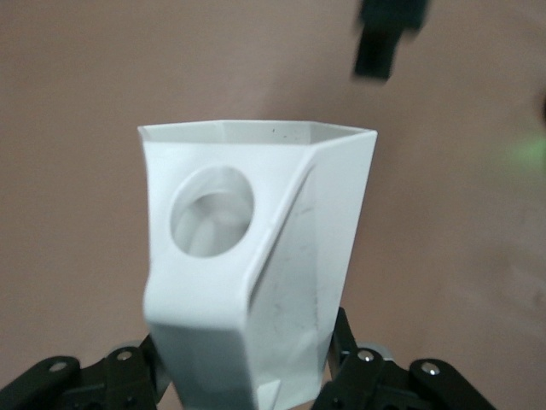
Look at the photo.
the cup at (257, 257) depth estimate ... 9.6 cm
point (282, 47) depth estimate ... 56.1 cm
point (189, 38) depth estimate ... 53.4 cm
point (209, 191) depth estimate ... 10.9 cm
point (310, 50) depth estimate ... 56.9 cm
point (136, 140) depth estimate ... 49.9 cm
distance camera to point (94, 45) ... 50.6 cm
distance from camera to point (524, 47) ... 64.9 cm
